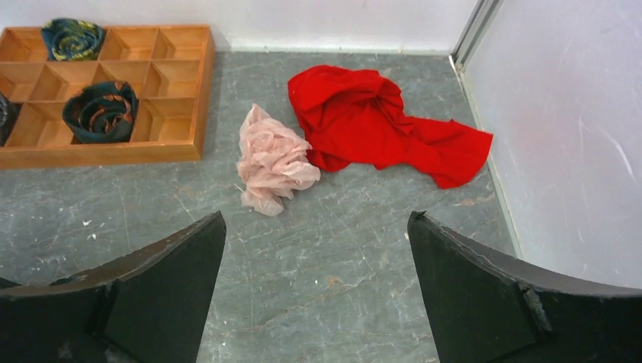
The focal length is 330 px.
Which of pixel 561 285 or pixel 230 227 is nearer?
pixel 561 285

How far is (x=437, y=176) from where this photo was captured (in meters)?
0.50

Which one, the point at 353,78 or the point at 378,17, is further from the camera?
the point at 378,17

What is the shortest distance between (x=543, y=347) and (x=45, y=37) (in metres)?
0.73

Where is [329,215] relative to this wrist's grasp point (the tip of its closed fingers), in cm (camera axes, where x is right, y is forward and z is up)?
(1.6, 32.5, -3.0)

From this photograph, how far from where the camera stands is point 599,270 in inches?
14.52

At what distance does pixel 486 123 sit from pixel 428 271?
21.72 inches

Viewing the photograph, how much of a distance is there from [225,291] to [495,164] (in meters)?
0.46

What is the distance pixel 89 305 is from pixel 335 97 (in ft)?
1.43

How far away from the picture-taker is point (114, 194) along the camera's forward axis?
0.47 metres

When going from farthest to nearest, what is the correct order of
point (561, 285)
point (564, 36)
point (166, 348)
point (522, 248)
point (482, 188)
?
point (482, 188) → point (522, 248) → point (564, 36) → point (166, 348) → point (561, 285)

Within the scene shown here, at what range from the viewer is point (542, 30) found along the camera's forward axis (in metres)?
0.46

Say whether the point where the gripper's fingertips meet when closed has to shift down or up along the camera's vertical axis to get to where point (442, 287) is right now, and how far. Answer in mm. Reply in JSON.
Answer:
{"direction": "down", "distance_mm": 19}

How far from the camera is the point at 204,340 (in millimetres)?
391

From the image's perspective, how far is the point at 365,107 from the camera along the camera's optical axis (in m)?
0.50

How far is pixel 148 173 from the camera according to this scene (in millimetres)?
493

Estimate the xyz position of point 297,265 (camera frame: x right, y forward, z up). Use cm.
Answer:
(-2.9, 43.9, -11.2)

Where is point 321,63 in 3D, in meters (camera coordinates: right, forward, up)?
(0.004, 0.621, 0.227)

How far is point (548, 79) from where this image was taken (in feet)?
1.46

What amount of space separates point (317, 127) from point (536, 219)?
1.121 feet

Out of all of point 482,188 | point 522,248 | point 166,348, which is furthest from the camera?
point 482,188

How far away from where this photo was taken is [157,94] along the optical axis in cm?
55.3

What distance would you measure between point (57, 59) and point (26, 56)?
107mm

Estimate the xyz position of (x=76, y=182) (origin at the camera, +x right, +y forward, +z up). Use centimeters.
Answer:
(-36.1, 48.1, 0.0)

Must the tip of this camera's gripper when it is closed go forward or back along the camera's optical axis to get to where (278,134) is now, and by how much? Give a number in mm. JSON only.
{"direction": "forward", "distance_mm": 287}

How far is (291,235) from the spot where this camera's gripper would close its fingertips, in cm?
31.6
